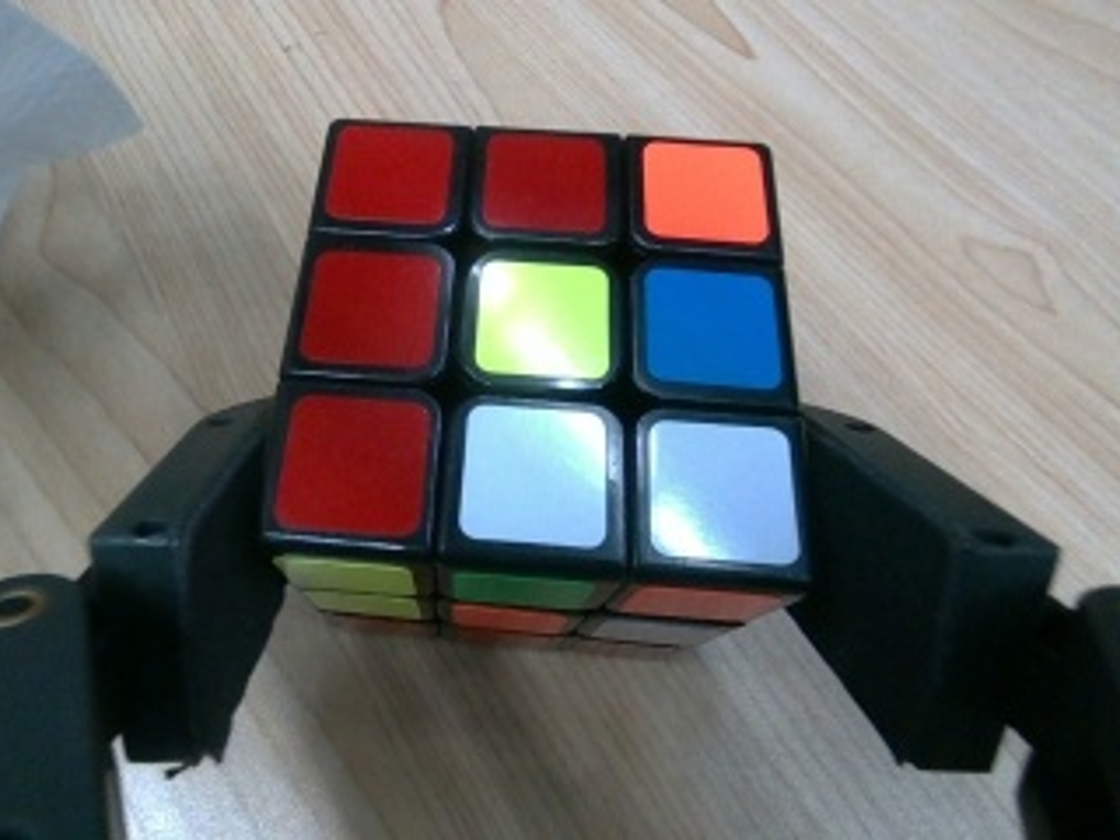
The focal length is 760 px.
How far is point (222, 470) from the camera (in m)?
0.075
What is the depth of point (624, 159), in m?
0.085
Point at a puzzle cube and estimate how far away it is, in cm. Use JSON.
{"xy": [544, 330], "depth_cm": 7.8}
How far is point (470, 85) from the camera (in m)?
0.175
